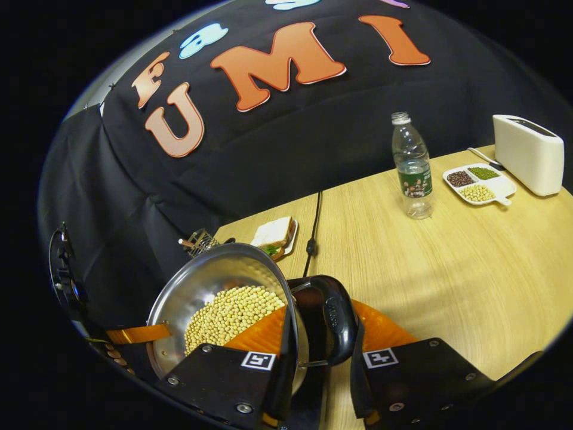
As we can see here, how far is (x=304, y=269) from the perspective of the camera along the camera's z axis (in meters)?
0.36

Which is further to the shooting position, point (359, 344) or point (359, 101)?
point (359, 101)

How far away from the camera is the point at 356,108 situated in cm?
48.4

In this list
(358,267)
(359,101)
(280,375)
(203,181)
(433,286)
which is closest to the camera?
(280,375)

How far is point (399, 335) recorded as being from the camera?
0.07 meters

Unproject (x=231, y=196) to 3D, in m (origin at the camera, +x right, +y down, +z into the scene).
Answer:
(-0.227, -0.088, 0.785)

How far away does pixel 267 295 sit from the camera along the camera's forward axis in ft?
0.65

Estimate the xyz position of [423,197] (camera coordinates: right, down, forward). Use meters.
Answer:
(0.237, -0.041, 0.284)

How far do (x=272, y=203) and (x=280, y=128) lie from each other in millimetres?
331

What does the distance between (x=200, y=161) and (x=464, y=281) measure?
0.85m

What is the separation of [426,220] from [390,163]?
351 mm

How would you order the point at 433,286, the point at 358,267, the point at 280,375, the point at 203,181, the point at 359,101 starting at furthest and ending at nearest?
the point at 203,181, the point at 359,101, the point at 358,267, the point at 433,286, the point at 280,375

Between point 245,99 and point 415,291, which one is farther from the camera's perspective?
point 245,99

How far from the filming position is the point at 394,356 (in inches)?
2.03

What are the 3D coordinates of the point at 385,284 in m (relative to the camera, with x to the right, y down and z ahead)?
(0.146, 0.116, 0.249)

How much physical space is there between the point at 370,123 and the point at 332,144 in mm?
144

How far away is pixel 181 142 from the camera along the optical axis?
0.65 metres

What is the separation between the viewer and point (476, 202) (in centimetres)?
24.3

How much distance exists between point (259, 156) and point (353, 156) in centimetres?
31.3

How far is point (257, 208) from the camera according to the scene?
2.645 feet

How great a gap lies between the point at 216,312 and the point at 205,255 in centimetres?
8.5

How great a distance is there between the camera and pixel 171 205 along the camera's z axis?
0.84 meters

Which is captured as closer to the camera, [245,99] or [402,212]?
[402,212]
